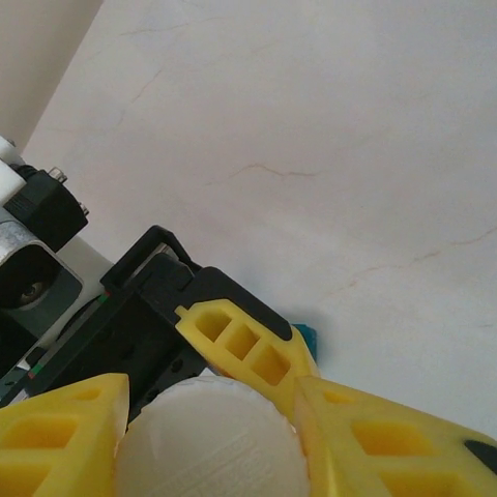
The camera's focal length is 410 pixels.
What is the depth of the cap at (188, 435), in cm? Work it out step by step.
Real size ≈ 3.3 cm
Opposite edges: (126, 435), (297, 435)
Apparent size = 297 - 126 = 171 px
Depth = focal length · real size / apparent size = 410 · 3.3 / 171 = 7.9 cm
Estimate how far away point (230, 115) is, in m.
0.45
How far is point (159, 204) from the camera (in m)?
0.47
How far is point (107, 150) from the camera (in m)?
0.54
